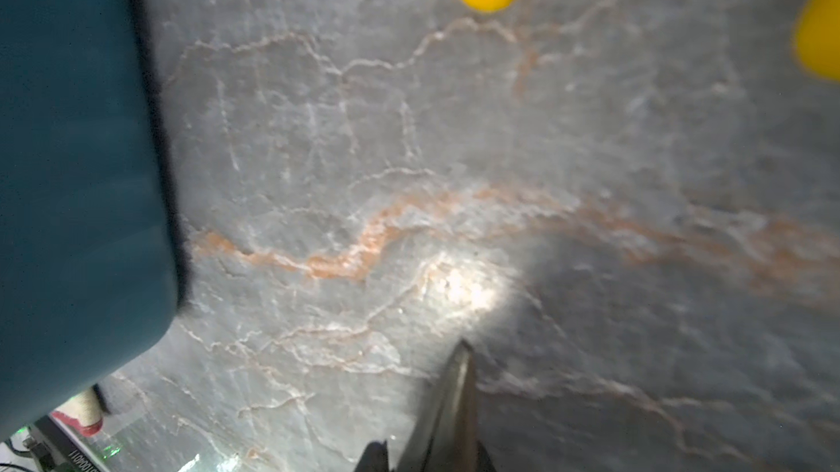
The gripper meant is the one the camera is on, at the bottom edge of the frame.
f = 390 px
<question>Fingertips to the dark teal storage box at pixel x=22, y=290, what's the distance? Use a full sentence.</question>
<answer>The dark teal storage box at pixel x=22, y=290 lies roughly 10.3 cm from the fingertips.</answer>
